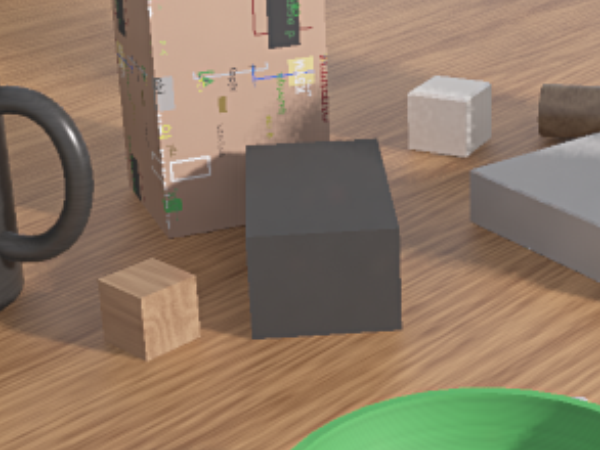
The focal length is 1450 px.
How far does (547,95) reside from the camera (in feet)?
2.166

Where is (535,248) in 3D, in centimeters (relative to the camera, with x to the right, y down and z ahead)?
(9.0, 0.9, 55.2)

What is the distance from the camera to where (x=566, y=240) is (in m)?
0.535

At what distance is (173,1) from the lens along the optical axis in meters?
0.549

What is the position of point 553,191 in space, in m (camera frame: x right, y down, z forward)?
(0.097, -0.013, 0.550)

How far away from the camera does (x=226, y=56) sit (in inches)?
22.19

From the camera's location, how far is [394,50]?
0.824 metres

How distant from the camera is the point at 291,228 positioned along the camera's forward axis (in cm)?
49.0

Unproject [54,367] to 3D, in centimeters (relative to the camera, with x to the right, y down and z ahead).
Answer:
(-8.1, 4.7, 48.9)

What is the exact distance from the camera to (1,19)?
0.925m

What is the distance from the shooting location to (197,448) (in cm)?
43.6

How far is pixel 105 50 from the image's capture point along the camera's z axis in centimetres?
84.9
